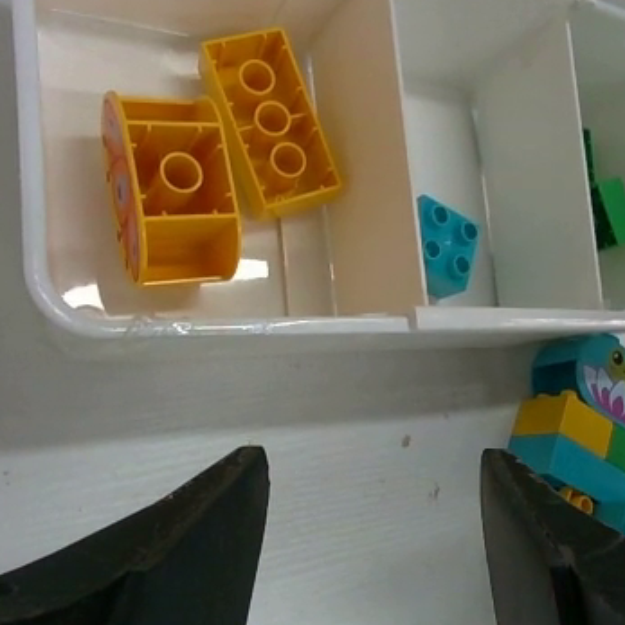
- Camera's-eye view: which sideways move, right or left, would risk hitting the yellow lego seen at column 281, row 155?
= left
- From the camera's perspective, should a hand pushing the yellow lego seen at column 281, row 155 sideways away from the gripper start on its right or left side?
= right
- Viewing the camera frame correctly, on which side of the gripper is the yellow brick seen at column 561, row 413, right or left?
= right
